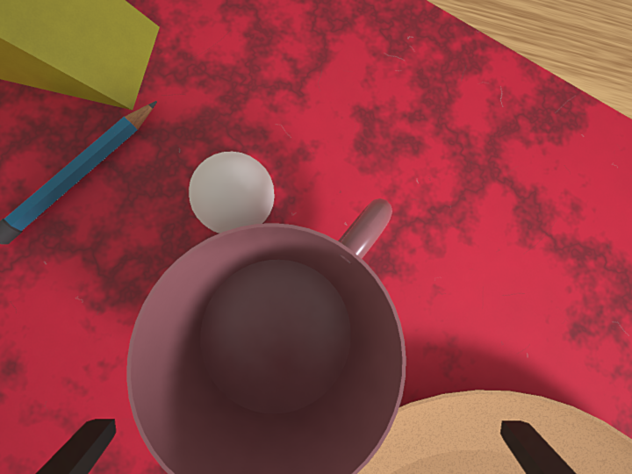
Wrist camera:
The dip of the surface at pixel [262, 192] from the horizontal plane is 53°.
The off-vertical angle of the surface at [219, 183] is 82°.
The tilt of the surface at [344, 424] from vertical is 4°.
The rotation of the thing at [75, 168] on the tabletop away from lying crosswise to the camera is 47°.
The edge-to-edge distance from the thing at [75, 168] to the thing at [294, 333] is 88 millimeters.
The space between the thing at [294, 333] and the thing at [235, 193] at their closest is 11 millimeters.
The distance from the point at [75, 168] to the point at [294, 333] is 137 millimeters.
